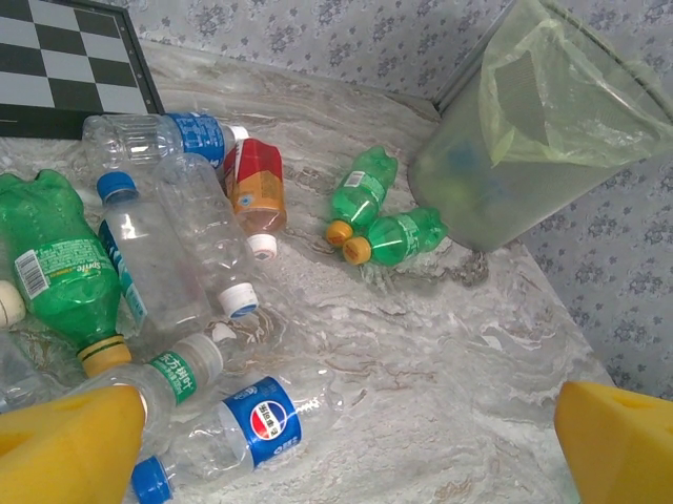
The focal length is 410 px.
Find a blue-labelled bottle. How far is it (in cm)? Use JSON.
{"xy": [247, 425], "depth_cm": 28.8}
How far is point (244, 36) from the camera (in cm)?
62.4
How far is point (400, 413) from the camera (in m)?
0.421
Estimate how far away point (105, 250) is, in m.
0.326
